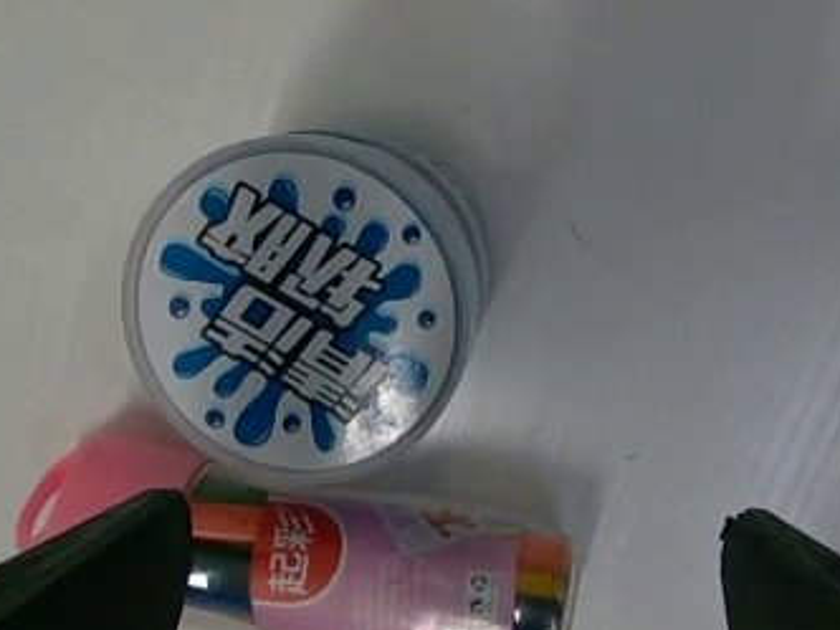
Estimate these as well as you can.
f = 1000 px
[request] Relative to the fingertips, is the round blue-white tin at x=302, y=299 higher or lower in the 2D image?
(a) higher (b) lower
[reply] (a)
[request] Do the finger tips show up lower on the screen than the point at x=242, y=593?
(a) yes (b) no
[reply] (b)
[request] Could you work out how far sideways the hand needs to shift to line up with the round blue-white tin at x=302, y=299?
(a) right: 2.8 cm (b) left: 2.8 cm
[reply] (b)
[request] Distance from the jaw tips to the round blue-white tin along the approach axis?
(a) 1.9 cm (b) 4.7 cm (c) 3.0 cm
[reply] (b)
